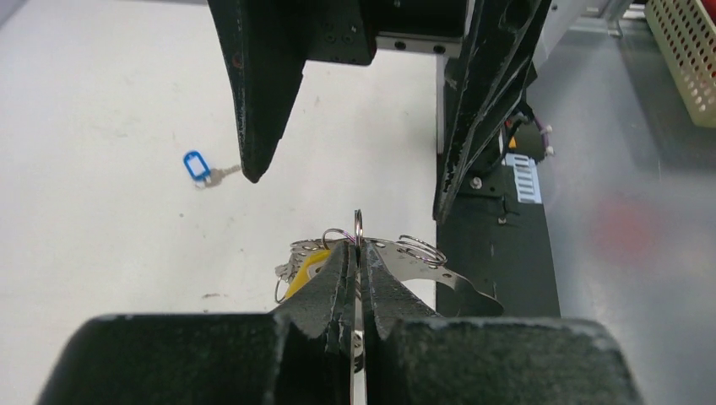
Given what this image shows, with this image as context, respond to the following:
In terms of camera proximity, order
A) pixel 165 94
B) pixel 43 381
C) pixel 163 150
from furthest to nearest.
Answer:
pixel 165 94 → pixel 163 150 → pixel 43 381

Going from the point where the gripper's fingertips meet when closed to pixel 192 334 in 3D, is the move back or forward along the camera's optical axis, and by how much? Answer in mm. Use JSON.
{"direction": "back", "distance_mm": 116}

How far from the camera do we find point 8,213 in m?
0.418

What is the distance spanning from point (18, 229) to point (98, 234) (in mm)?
91

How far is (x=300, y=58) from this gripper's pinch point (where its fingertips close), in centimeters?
11.1

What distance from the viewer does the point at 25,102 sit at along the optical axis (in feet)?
1.661

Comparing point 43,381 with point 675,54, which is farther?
point 675,54

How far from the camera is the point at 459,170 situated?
145mm

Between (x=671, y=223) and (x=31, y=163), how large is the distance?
79.5cm

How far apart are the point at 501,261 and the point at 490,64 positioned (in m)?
0.321

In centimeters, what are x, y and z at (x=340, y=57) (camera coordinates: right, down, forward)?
(-1.2, -8.0, 19.7)

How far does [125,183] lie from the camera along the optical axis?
443 millimetres

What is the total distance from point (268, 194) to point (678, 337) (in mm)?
467

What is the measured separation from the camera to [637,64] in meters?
0.587

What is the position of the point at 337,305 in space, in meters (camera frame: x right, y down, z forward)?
(-0.006, 0.023, 0.084)

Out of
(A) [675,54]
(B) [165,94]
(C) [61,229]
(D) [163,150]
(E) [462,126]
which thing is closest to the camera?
(E) [462,126]

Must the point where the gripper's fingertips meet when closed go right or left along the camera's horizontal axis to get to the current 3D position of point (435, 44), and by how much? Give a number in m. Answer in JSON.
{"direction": "right", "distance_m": 0.038}

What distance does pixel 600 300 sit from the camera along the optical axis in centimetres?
38.9

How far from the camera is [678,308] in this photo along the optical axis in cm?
38.7

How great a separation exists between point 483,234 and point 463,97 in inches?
12.48

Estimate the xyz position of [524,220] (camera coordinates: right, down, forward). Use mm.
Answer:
(192, 17, 434)

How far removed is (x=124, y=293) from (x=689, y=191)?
2.232ft

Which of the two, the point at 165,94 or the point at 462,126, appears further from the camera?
the point at 165,94

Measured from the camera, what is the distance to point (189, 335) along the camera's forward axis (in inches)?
1.30

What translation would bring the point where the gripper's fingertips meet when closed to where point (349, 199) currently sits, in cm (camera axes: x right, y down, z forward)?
(-1.5, -2.7, 29.1)

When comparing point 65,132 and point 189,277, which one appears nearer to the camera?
point 189,277

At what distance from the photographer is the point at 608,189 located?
0.463 m
